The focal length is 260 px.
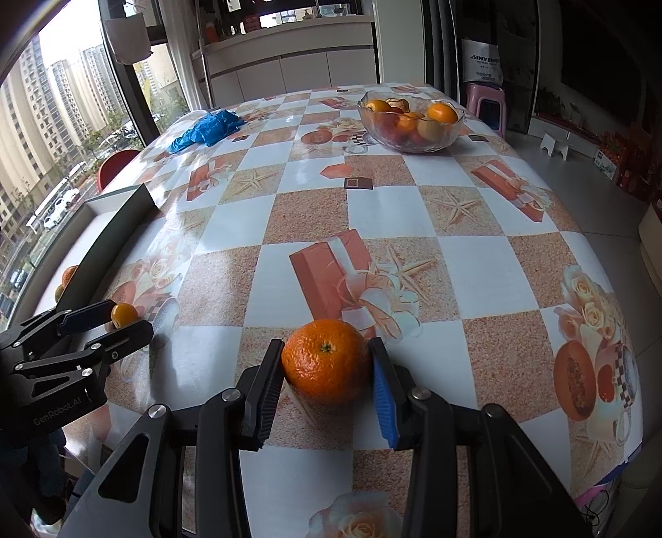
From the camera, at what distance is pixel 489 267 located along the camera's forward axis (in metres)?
0.14

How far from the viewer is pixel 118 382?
12.7 cm

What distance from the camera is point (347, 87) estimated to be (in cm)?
49.3

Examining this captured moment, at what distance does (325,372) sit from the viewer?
0.09 m

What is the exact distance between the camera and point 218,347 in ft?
0.45

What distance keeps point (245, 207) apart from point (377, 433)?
0.20 meters

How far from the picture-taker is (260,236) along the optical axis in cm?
18.9

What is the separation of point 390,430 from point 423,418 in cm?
1.0

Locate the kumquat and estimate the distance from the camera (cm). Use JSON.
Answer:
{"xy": [123, 315], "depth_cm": 14.2}

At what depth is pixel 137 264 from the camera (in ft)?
0.64

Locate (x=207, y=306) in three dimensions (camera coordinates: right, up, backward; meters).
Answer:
(-0.079, -0.016, -0.156)

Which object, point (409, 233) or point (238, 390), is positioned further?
point (409, 233)

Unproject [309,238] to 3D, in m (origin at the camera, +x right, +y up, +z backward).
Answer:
(-0.011, 0.032, -0.180)

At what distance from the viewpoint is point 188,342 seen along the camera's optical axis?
14.2 centimetres

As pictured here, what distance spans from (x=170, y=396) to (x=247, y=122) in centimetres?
47.0

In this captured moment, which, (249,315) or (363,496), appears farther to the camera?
(249,315)

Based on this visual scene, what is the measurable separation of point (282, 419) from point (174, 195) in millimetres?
286

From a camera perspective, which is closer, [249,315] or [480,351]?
[480,351]

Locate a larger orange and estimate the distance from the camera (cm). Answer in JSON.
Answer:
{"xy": [327, 366], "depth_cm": 9.1}
